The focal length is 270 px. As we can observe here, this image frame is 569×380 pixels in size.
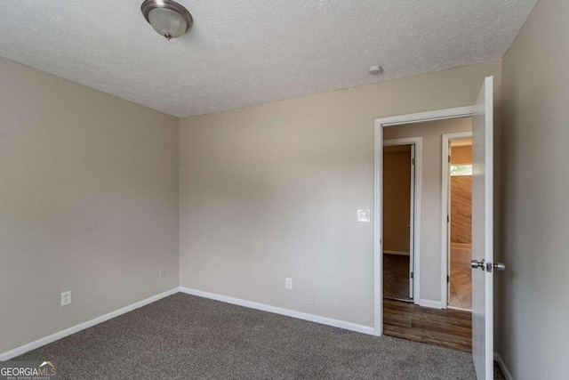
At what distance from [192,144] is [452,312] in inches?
150

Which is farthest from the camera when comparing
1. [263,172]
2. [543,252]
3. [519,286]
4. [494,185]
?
[263,172]

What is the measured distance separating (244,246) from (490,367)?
2460 millimetres

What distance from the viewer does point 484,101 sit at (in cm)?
163

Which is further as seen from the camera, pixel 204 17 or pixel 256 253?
pixel 256 253

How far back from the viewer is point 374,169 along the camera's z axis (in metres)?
2.62

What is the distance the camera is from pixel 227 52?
205 centimetres

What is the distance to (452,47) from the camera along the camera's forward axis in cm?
200

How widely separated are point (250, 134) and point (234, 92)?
57 cm

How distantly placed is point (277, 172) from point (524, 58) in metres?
2.21

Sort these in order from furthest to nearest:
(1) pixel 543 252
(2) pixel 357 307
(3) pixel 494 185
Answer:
(2) pixel 357 307 > (3) pixel 494 185 > (1) pixel 543 252

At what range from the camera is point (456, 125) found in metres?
3.27

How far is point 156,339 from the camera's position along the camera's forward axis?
2.52 metres

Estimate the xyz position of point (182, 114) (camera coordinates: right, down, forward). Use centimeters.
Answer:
(-136, -101, 366)

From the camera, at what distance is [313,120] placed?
2932mm

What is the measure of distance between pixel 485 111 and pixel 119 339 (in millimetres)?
3375

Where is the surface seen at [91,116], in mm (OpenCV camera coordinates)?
(-1950, -744, 2771)

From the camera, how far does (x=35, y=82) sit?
7.70 ft

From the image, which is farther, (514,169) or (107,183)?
(107,183)

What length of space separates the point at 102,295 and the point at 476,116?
3779 millimetres

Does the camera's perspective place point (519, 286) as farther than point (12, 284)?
No

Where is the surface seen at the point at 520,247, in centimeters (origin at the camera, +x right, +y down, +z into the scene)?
(154, 38, 179)

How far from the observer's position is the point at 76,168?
2.66m
